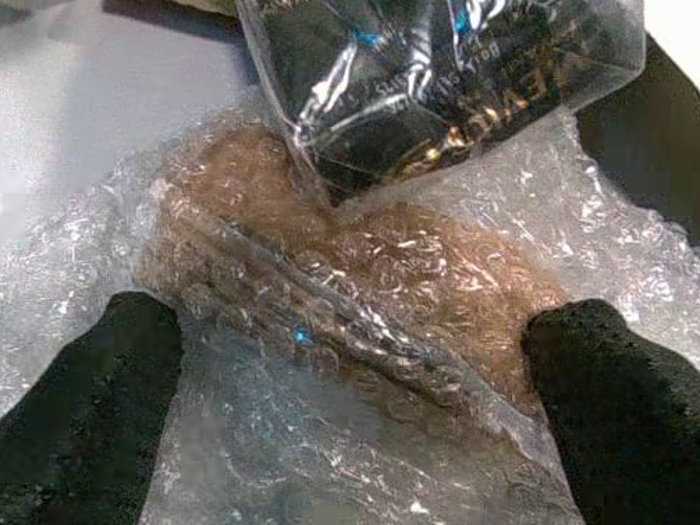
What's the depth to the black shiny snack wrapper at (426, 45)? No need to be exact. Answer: 8 centimeters.
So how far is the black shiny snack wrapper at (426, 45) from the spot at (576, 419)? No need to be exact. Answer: 6 centimeters.
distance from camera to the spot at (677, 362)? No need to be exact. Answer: 8 centimeters.
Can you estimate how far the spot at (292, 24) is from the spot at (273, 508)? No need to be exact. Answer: 8 centimeters.
